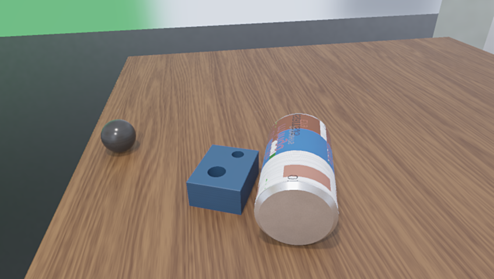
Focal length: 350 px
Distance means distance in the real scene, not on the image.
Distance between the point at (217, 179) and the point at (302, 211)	91 millimeters
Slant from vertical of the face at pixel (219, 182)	90 deg
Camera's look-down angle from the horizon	31 deg
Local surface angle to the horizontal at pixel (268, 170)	47 deg
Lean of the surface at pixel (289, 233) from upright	0 deg
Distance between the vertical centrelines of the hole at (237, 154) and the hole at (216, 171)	36 millimeters
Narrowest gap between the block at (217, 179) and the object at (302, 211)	8 millimeters
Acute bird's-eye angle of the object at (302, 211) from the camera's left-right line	81 deg
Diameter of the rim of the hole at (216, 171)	18 millimeters
